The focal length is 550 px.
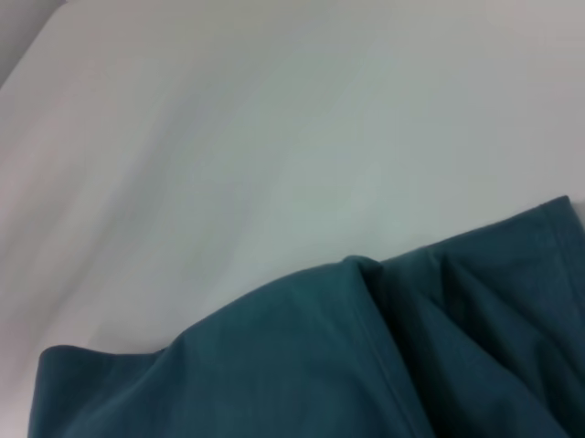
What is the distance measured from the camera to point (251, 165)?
0.372 metres

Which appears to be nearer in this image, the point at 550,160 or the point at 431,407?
the point at 431,407

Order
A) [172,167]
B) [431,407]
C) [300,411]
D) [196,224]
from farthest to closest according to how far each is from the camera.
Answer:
[172,167], [196,224], [300,411], [431,407]

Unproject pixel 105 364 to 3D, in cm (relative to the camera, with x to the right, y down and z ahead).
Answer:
(-11.3, 8.4, 32.8)

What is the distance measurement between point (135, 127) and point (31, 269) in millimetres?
150

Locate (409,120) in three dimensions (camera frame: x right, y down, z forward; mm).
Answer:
(63, -56, 309)

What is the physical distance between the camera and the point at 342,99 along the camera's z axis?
0.351 meters

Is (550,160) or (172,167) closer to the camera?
(550,160)

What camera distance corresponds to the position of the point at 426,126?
0.301 meters

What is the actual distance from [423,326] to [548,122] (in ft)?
0.372

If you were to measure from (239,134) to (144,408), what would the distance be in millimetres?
196

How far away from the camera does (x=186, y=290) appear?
348 mm

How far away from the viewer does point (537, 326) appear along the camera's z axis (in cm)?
21.8

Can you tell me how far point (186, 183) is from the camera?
40.5cm

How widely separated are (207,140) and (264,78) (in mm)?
62

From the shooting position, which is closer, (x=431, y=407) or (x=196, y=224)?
(x=431, y=407)

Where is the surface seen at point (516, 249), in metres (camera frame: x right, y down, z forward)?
(0.091, 0.012, 0.233)

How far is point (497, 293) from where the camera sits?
23.1 centimetres

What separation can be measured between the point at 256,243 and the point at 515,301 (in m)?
0.156

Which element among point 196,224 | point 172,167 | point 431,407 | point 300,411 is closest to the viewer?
point 431,407

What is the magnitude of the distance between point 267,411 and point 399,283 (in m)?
0.086

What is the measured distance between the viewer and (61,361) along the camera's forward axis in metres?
0.326

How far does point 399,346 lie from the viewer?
0.233m
